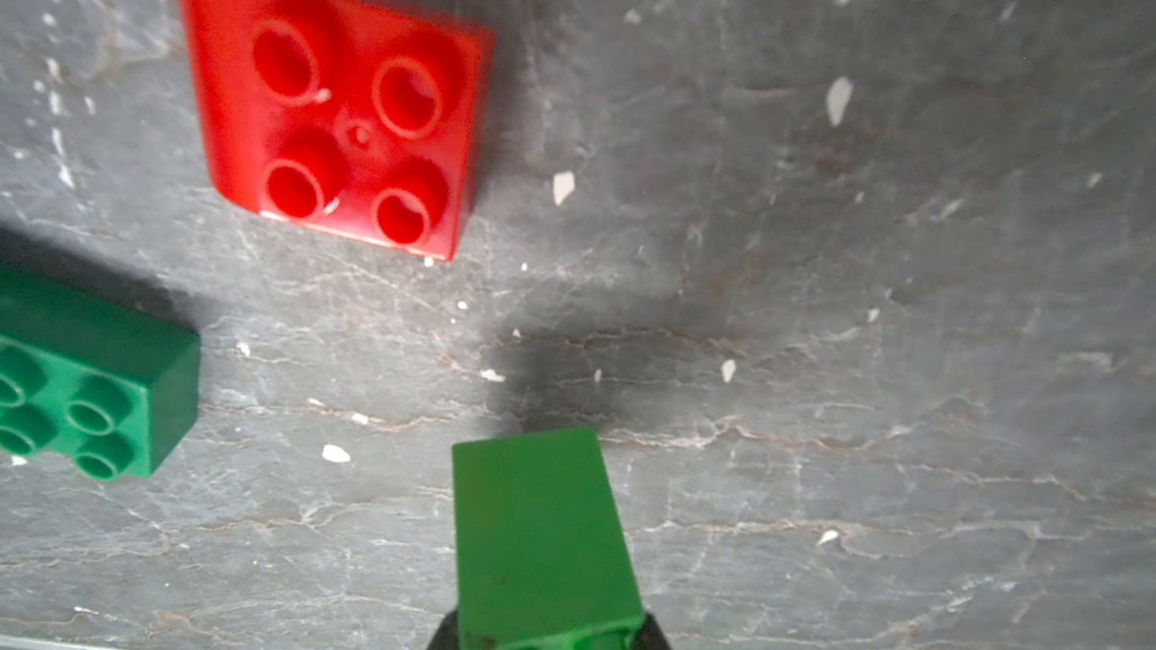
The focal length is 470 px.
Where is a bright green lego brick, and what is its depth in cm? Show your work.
Location: (34, 363)
Endpoints: (14, 454), (65, 286)
Size in the image = sqrt((65 - 14)**2 + (454 - 286)**2) = 176 px
Real size ~ 3.7 cm
Depth = focal length * real size / size in the image = 470 * 3.7 / 176 = 9.9 cm
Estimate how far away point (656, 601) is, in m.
0.18
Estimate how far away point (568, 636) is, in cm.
8.0
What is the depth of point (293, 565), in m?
0.17
